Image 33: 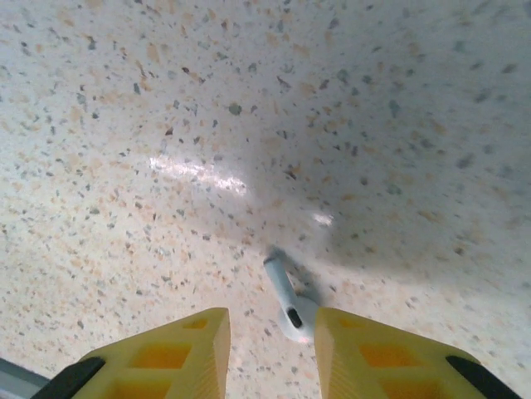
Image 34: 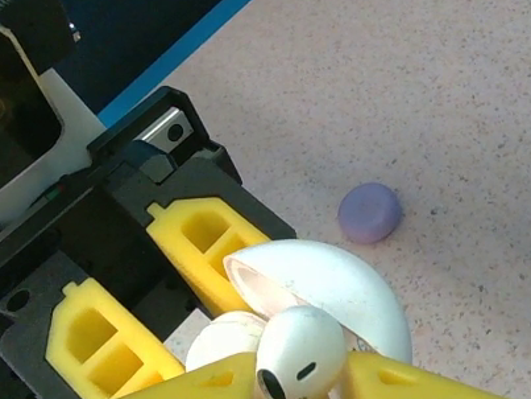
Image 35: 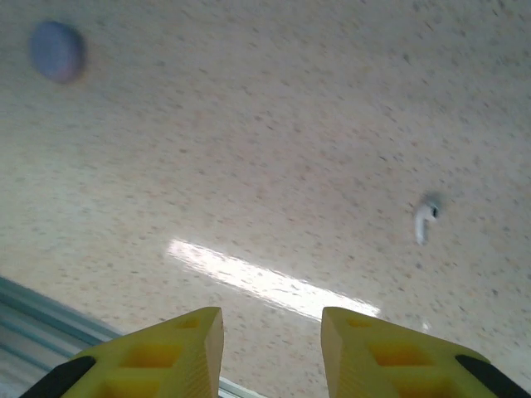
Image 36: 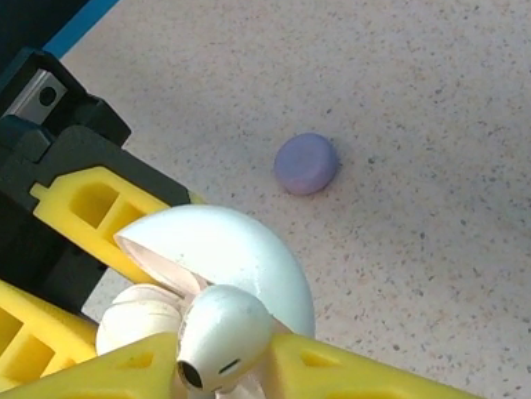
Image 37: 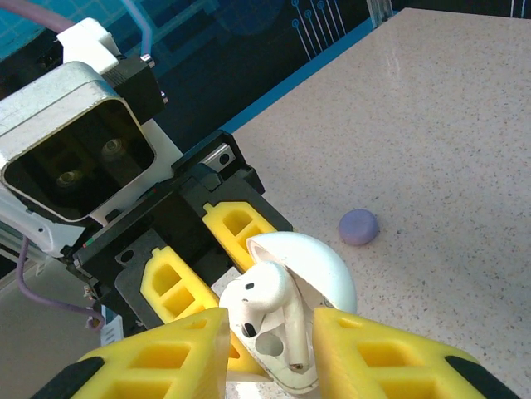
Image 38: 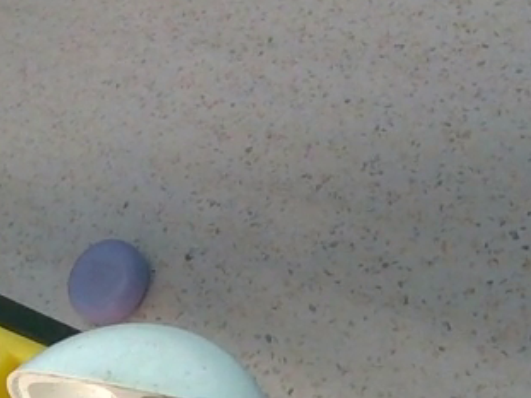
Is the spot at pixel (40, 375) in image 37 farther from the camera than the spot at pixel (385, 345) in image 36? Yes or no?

yes

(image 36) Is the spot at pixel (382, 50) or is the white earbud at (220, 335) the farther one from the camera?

spot at pixel (382, 50)

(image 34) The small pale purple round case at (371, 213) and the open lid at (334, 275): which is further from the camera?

small pale purple round case

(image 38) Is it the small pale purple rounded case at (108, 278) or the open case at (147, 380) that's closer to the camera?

open case

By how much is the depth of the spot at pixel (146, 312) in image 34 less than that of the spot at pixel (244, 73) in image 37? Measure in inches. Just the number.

23.5

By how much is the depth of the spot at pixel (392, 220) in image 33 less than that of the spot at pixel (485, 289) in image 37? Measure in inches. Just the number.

8.7

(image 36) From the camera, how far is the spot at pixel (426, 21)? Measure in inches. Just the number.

17.8

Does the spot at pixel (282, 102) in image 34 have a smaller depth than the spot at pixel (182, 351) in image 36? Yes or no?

no

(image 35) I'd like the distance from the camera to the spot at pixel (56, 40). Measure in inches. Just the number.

10.8

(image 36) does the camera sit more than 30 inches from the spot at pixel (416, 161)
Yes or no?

no

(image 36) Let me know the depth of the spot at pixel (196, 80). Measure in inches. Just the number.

21.2

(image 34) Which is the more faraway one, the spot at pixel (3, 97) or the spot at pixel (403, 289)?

spot at pixel (403, 289)

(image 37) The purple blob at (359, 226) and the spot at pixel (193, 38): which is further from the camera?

spot at pixel (193, 38)

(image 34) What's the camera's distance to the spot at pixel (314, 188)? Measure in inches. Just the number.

18.0

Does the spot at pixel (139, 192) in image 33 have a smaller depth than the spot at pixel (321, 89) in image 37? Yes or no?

yes

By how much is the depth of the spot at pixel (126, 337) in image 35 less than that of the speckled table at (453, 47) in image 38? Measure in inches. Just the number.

12.3

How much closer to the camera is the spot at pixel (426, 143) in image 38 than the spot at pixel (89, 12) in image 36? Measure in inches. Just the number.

14.9

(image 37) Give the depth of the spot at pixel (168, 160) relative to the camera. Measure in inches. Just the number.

6.3

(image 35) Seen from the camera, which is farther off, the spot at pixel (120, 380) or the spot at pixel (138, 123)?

spot at pixel (138, 123)

